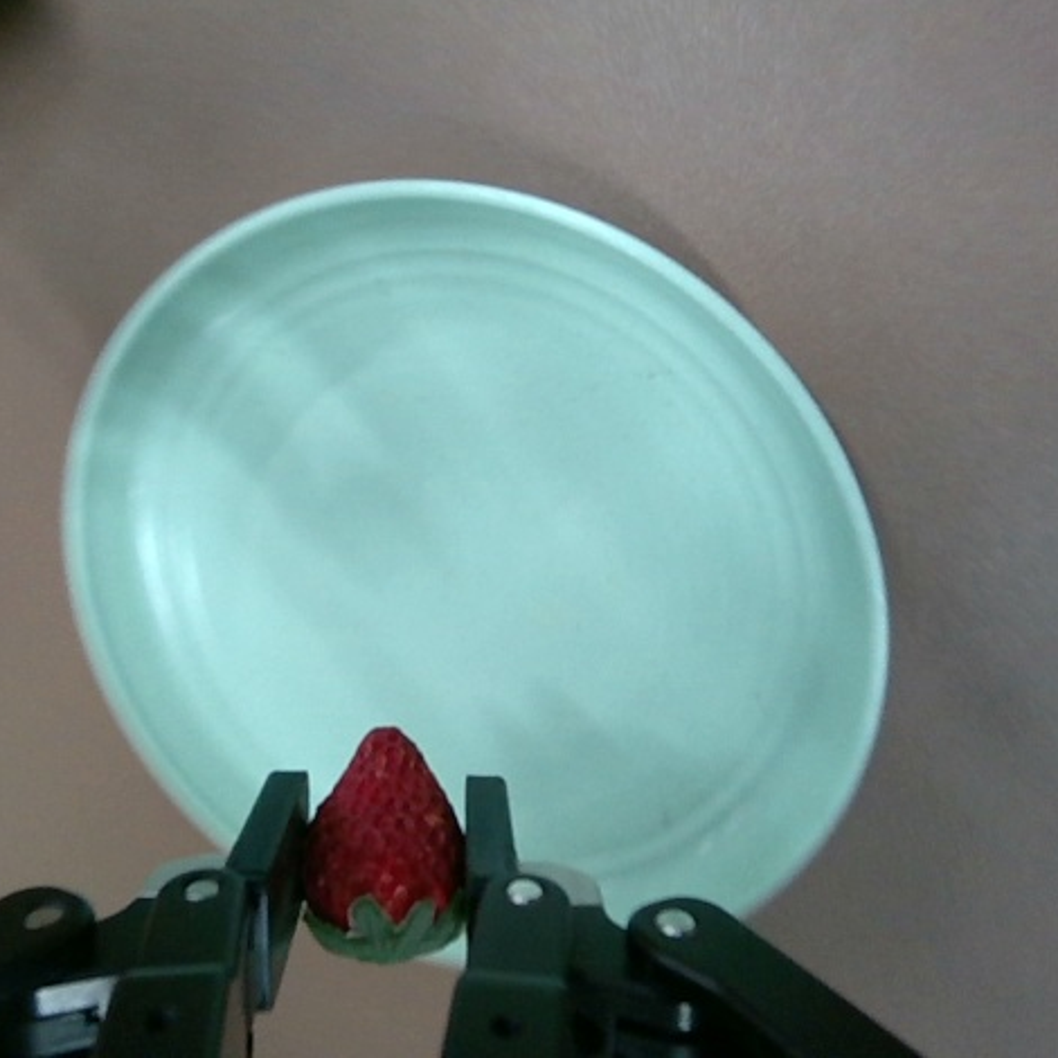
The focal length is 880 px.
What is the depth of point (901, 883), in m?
0.22
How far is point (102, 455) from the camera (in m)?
0.22
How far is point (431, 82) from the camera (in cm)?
18.9
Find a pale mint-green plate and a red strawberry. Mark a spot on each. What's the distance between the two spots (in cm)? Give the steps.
Pale mint-green plate: at (476, 496), depth ≈ 21.4 cm
Red strawberry: at (383, 838), depth ≈ 13.7 cm
Offset across the image ≈ 5.9 cm
Depth offset = 21.4 − 13.7 = 7.7 cm
Straight-line distance = √(offset across the image² + depth offset²) = √(5.9² + 7.7²) = 9.7 cm
